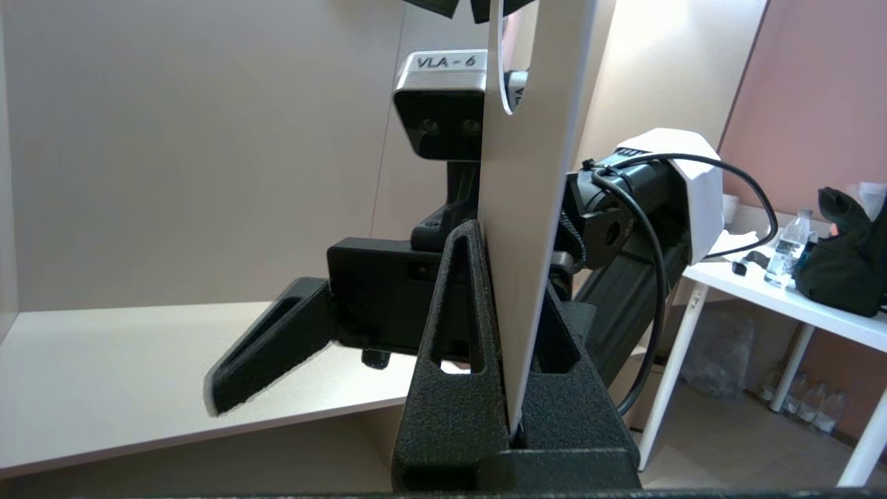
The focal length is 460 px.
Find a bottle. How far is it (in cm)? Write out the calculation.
Location: (829, 414)
Edge pixels: (819, 431), (843, 392)
Apparent span = √((843 - 819)² + (431 - 392)²) = 46 px
Physical span ≈ 16.8 cm
Depth = focal length × physical span / apparent span = 460 × 16.8 / 46 = 168.0 cm
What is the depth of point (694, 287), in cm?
123.0
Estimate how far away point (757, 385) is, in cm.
180.6
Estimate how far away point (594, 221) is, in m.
0.271
